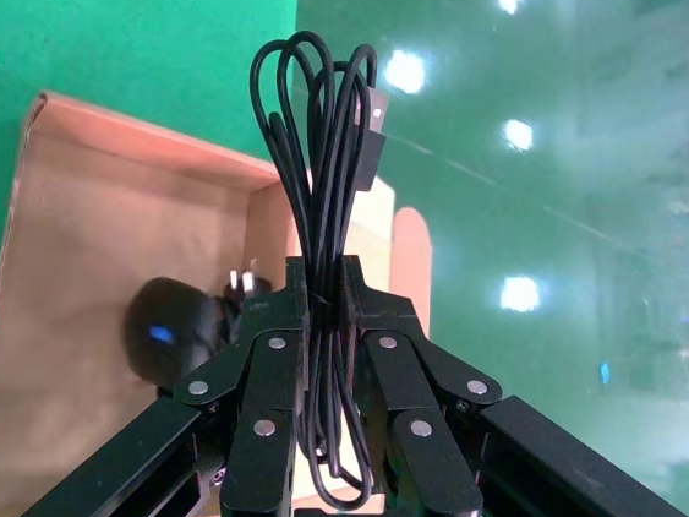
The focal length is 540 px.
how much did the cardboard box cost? can't tell from the photo
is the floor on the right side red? No, it's green.
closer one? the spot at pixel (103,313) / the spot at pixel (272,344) spot at pixel (272,344)
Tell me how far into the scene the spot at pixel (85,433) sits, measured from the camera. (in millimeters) 289
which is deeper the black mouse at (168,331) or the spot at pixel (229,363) black mouse at (168,331)
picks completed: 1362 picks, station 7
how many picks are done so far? 1362 picks have been completed.
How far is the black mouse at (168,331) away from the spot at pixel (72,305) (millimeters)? 57
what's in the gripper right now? a bundled black cable
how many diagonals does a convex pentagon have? five
